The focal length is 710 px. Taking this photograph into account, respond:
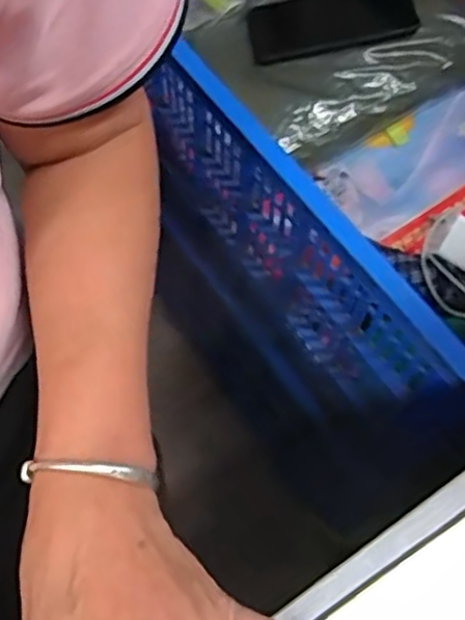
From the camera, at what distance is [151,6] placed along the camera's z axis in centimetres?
31.8

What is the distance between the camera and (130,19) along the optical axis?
0.31 meters

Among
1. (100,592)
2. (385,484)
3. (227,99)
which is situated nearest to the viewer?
(100,592)

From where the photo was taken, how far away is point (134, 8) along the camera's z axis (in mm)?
310

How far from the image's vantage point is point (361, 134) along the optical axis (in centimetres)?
75.6

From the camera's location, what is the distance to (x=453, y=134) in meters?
0.78

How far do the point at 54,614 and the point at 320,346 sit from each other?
0.49 meters

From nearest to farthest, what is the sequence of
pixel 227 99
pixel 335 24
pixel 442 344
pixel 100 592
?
1. pixel 100 592
2. pixel 442 344
3. pixel 227 99
4. pixel 335 24

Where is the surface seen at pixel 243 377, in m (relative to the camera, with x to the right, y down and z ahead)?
(0.012, 0.090, 0.952)

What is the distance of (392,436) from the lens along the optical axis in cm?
70.5

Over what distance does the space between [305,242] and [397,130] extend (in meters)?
0.24

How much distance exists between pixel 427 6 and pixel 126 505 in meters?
0.65

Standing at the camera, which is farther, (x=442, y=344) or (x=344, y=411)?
(x=344, y=411)

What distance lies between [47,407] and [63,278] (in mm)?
65

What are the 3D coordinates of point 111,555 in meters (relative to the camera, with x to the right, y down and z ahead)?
(-0.048, 0.095, 0.273)

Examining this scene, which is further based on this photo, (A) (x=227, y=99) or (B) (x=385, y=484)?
(B) (x=385, y=484)

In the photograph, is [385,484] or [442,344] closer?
[442,344]

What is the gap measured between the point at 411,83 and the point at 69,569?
0.64m

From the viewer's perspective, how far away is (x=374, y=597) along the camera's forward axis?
298mm

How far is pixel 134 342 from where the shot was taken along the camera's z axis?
33.7cm

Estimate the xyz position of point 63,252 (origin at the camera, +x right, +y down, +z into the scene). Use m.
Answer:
(-0.085, -0.029, 0.348)

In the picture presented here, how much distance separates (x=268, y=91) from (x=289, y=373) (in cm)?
30.9

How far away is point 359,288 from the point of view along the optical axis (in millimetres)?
602
